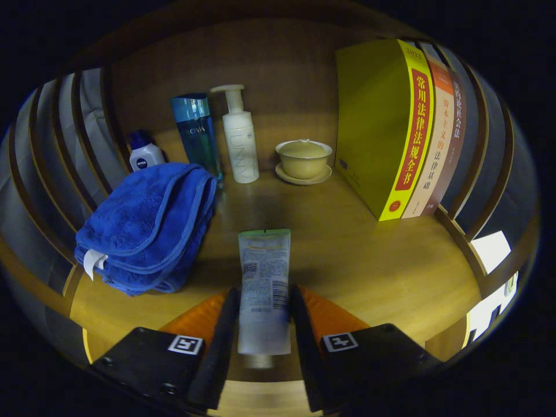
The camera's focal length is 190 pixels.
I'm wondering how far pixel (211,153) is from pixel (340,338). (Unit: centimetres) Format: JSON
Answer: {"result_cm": 28.2}
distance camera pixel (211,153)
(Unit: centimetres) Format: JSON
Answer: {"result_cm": 25.7}
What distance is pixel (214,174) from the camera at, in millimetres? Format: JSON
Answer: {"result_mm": 279}
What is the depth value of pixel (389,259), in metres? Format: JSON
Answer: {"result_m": 0.178}
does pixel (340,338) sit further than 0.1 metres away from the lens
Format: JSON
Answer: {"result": false}
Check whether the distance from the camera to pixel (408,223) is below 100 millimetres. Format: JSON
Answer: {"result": false}
